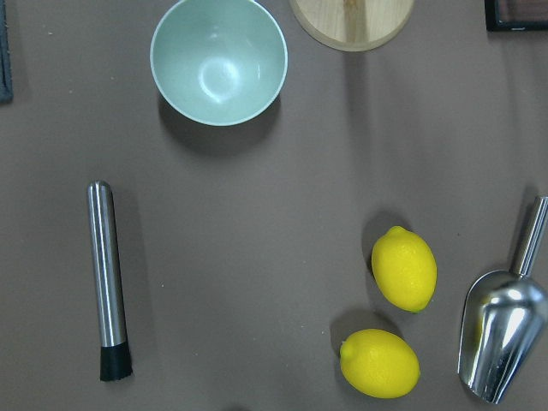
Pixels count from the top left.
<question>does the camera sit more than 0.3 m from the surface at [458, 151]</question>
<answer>Yes.</answer>
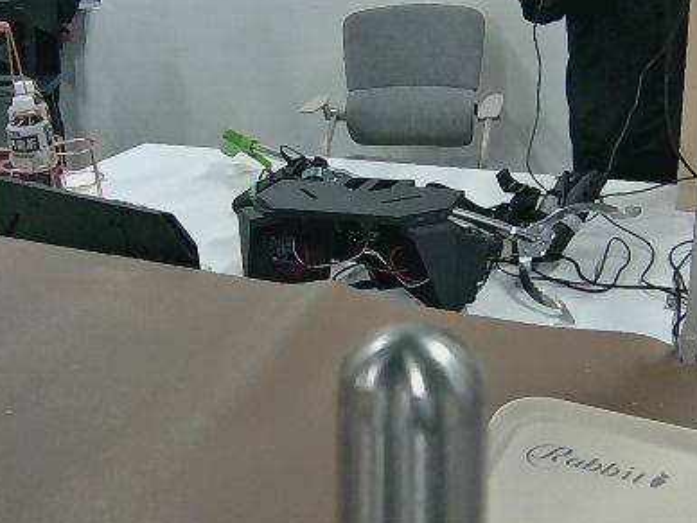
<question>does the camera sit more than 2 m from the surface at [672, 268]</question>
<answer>No.</answer>
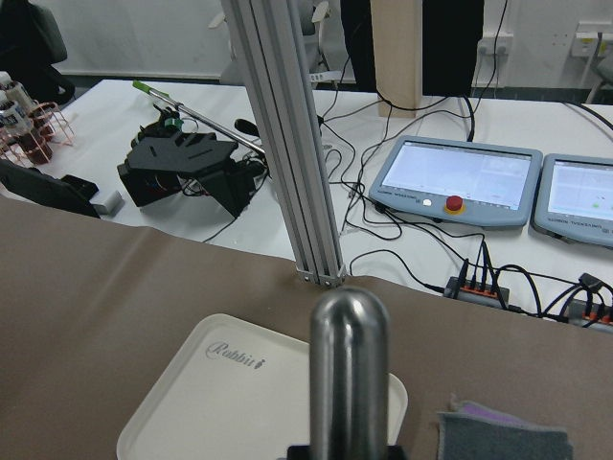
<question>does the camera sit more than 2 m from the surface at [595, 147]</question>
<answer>No.</answer>
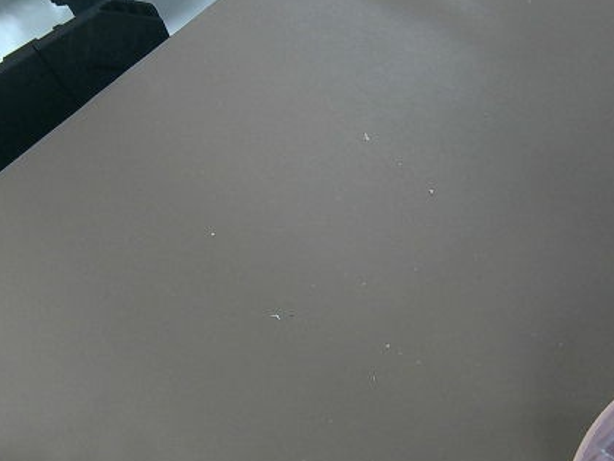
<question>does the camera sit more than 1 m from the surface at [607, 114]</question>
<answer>No.</answer>
